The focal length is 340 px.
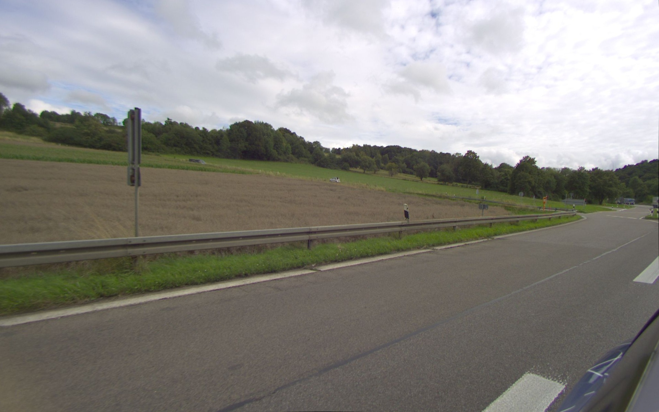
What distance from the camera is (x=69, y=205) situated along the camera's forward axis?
22339 millimetres

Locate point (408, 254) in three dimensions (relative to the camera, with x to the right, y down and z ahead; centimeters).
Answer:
(230, 139, 931)

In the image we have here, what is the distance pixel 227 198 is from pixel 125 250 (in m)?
29.8

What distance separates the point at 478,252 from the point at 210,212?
62.3ft

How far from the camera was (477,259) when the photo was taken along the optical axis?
890cm

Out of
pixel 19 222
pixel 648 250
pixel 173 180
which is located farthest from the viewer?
pixel 173 180

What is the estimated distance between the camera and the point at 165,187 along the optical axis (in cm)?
3797

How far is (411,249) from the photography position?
10.3 metres

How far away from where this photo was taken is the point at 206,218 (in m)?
20.9

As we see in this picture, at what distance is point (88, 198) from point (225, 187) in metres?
20.6

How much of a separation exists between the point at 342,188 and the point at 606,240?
160 feet

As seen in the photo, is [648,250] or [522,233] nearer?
[648,250]

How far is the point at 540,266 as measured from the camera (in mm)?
8178

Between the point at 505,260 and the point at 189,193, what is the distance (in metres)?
32.9

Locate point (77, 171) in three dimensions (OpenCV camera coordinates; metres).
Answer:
(-34.06, -4.09, 46.87)

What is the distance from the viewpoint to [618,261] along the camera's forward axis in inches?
354

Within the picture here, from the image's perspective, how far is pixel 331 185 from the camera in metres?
66.0

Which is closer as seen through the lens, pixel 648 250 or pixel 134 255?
pixel 134 255

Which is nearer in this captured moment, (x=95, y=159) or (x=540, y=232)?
(x=540, y=232)

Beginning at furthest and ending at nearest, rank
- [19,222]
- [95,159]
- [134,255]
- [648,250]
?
[95,159]
[19,222]
[648,250]
[134,255]

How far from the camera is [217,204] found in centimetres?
3010

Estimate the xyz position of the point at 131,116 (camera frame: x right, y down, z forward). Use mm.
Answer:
(-3323, -1419, 5855)

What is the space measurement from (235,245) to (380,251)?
13.6 ft
